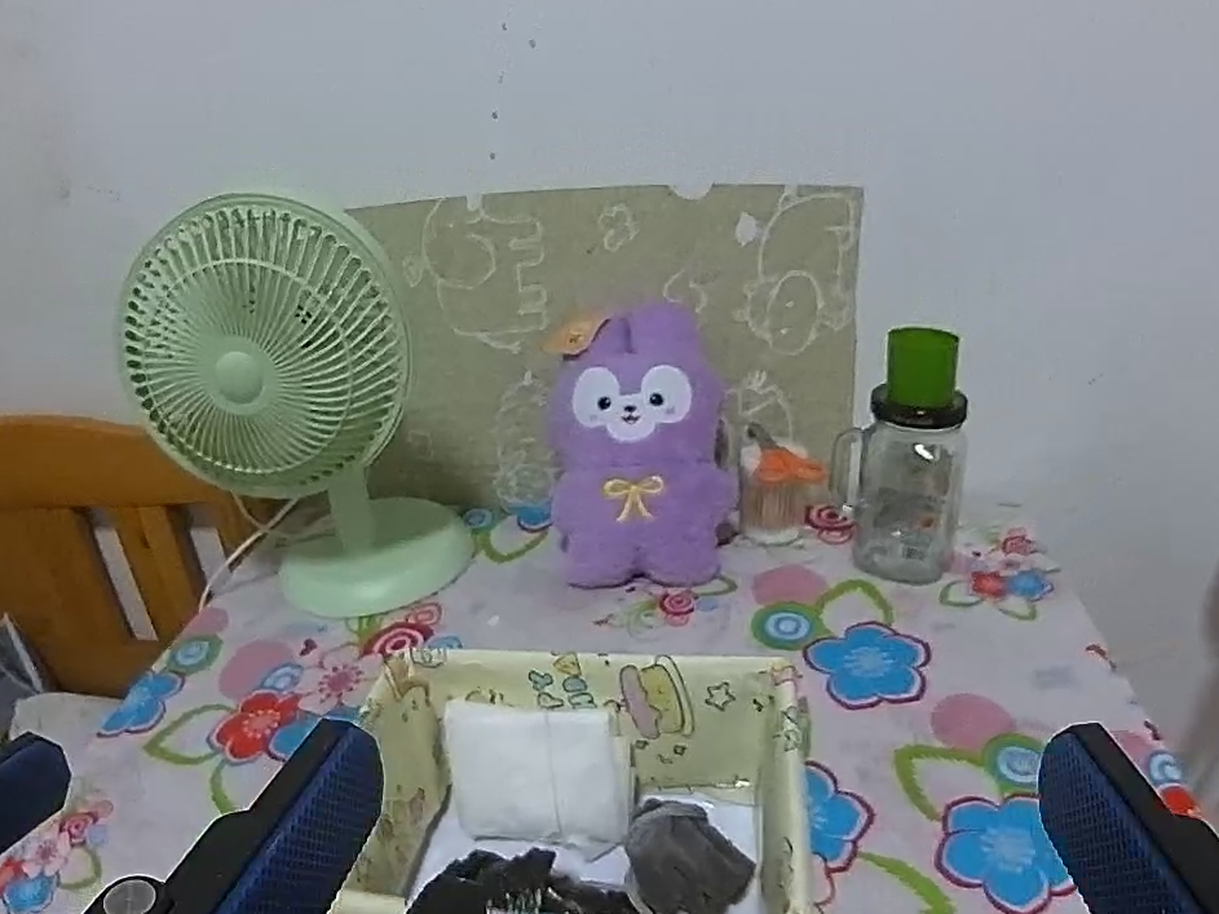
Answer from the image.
1. If a wiper moved rightward across the whole photo, which would it pass later, the green lid or the green desk fan?
the green lid
2. In standard image pixel coordinates, would the check x(the green desk fan) < x(the green lid) pass?
yes
3. Discarding the one that sits lower in the picture, which of the purple plush toy or the green desk fan is kept?
the green desk fan
4. Sweeping a ruler's edge top-to-bottom across the picture, which object does it meet first, the green desk fan or the purple plush toy?
the green desk fan
